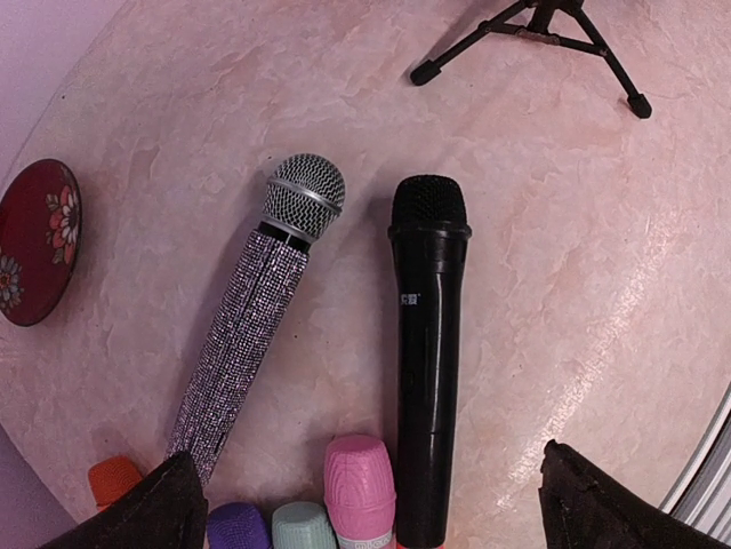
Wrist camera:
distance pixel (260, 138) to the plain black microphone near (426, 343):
19.2 centimetres
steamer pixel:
Not in the image
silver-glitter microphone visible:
Yep
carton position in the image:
Not in the image
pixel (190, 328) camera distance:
27.7 centimetres
